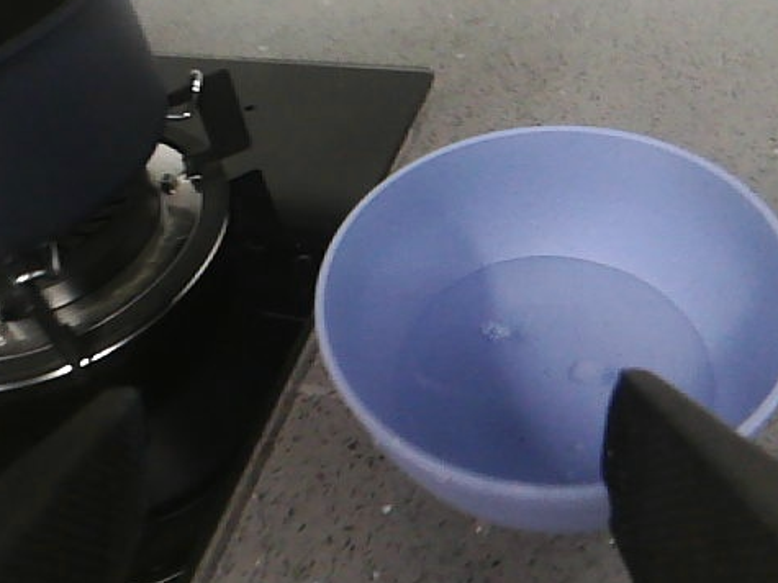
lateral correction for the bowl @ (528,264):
right
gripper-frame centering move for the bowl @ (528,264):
right: 0.063 m, then down: 0.062 m
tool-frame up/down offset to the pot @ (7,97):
up: 0.014 m
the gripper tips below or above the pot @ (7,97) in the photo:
below
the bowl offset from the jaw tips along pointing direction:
0.201 m
